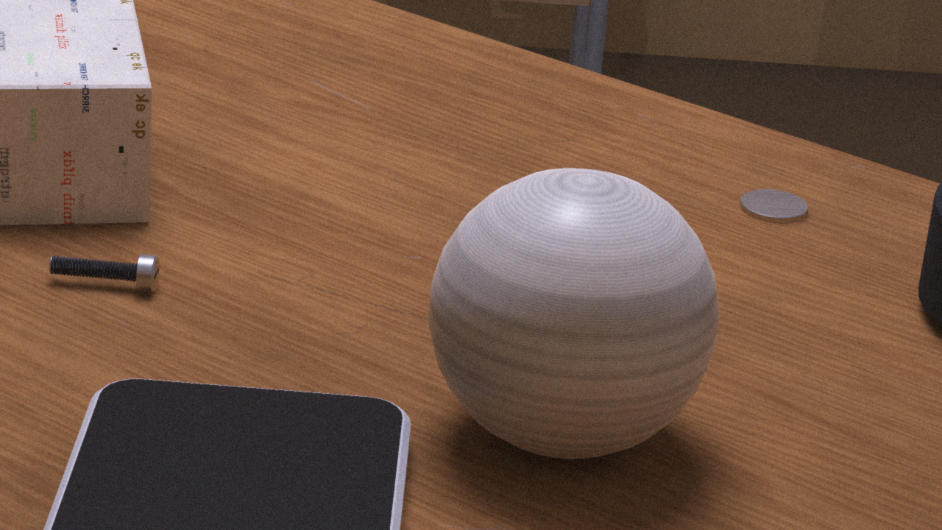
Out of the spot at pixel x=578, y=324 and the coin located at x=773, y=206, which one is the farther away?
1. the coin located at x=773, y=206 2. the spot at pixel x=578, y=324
1
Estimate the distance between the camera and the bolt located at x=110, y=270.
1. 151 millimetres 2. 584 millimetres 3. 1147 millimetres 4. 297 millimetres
2
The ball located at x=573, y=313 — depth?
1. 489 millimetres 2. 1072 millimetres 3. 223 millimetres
1
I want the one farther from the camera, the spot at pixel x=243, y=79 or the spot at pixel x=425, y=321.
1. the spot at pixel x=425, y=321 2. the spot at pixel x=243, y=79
2
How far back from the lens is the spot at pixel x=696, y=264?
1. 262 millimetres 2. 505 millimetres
2
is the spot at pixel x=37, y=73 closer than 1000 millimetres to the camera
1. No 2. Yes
2
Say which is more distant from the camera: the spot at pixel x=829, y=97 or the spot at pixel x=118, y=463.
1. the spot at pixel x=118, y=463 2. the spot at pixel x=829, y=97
2
